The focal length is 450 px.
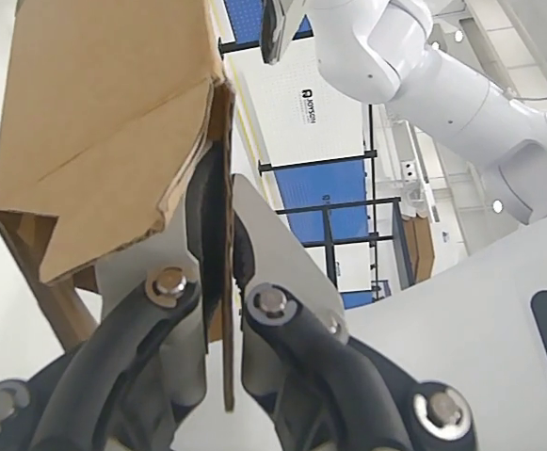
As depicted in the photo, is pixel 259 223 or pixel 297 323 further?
pixel 259 223

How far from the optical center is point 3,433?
6.8 cm

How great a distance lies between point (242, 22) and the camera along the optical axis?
127.05 inches

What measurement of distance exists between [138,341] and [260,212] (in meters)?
0.046

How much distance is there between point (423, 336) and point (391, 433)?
43.9 centimetres

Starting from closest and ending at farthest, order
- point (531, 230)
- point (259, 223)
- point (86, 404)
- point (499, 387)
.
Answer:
point (86, 404), point (259, 223), point (499, 387), point (531, 230)

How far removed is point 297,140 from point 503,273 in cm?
362.0

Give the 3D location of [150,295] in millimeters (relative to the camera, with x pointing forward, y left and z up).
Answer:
(86, 24, -13)

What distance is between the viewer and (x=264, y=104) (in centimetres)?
381.4

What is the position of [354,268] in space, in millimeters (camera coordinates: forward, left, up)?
(4080, -700, -372)

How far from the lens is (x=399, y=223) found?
214.2 cm

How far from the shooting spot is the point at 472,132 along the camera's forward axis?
557 mm

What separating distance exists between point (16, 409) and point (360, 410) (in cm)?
5.5

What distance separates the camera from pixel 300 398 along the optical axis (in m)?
0.083

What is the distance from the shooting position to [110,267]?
9.6 cm

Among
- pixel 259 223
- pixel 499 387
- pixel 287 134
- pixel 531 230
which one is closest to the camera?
pixel 259 223

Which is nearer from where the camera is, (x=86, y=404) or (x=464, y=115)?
(x=86, y=404)

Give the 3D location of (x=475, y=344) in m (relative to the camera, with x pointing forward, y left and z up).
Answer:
(0.437, -0.184, -0.107)

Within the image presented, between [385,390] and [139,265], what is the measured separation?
0.175 feet

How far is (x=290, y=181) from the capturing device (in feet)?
13.713

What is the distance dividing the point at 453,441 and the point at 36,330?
1.090ft

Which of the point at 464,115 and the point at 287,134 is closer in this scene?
the point at 464,115

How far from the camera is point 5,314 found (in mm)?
297
